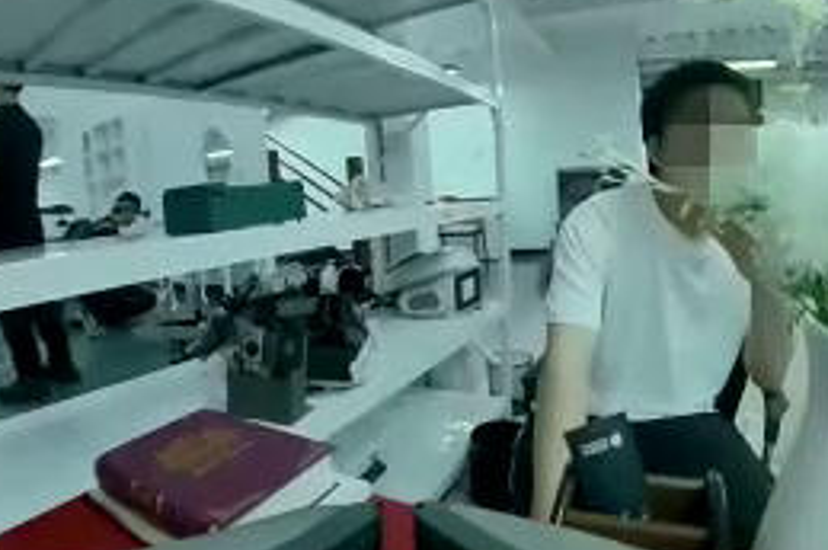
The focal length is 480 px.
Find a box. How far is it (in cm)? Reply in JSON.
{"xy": [209, 209], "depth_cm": 76.6}
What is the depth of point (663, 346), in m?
0.881
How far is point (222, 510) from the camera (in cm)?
37.4
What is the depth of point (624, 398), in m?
0.909
